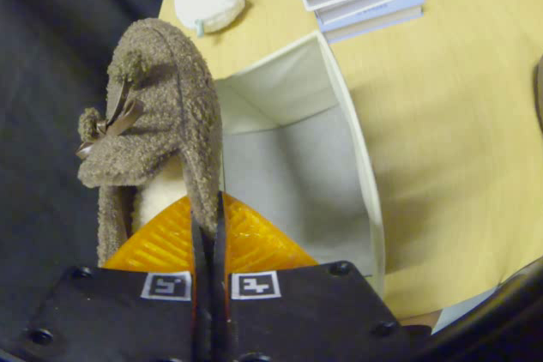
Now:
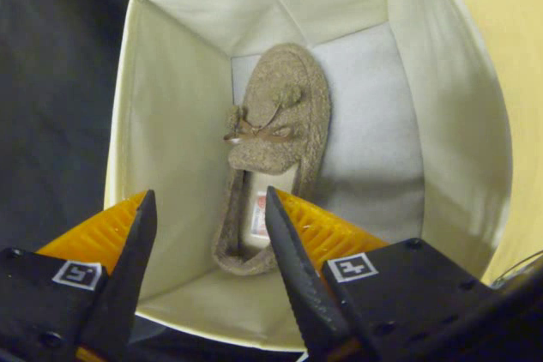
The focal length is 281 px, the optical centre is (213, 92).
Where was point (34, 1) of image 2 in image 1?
[53, 72]
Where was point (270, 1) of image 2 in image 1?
[248, 101]
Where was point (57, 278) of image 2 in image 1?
on the gripper
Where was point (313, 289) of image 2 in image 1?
on the gripper
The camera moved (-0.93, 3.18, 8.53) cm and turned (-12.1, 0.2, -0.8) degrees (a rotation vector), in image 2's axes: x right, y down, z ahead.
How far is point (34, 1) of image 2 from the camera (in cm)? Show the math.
In image 1: (53, 72)
Lens distortion: too large to triangulate
Depth: about 42.7 cm
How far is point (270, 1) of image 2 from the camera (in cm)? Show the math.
In image 1: (248, 101)
Lens distortion: too large to triangulate
Depth: about 21.2 cm
